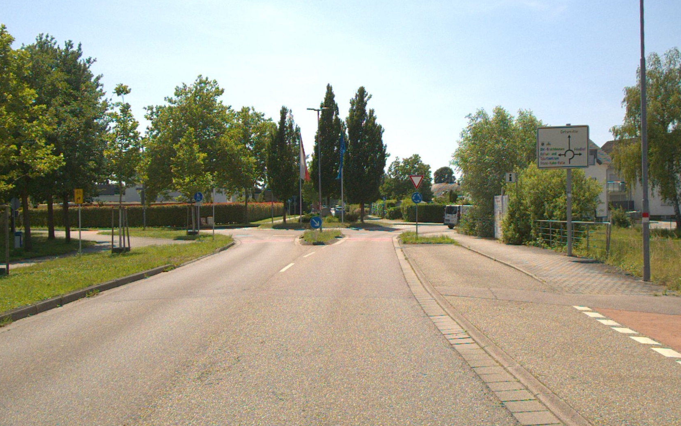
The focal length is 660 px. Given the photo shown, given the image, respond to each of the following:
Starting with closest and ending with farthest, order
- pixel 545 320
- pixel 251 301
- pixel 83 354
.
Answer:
1. pixel 83 354
2. pixel 545 320
3. pixel 251 301

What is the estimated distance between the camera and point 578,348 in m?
7.59

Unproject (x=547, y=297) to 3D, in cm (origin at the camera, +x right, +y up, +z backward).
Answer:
(389, -150, -1231)

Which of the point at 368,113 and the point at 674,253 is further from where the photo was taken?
the point at 368,113

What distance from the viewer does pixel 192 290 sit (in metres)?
13.4

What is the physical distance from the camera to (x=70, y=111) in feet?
115

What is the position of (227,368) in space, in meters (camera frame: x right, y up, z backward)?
(-1.13, -1.48, -6.63)

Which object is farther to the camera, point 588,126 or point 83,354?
point 588,126

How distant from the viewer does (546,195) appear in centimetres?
2687

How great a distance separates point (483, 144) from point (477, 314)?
91.5 ft

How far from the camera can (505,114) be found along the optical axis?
35048mm

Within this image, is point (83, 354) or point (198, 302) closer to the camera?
point (83, 354)

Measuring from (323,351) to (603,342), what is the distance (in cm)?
352

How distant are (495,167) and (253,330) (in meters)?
28.8

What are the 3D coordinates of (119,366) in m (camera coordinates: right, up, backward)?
(-2.27, -1.50, -6.81)

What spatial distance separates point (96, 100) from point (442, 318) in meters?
32.5

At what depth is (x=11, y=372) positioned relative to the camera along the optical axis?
21.9 ft

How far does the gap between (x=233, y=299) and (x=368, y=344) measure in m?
4.31

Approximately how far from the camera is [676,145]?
50.2 m

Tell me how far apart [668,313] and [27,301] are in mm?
10647

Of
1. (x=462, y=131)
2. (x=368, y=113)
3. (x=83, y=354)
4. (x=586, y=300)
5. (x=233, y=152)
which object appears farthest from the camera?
(x=233, y=152)

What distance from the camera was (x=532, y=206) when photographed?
26423mm

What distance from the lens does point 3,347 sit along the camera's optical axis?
26.5 feet
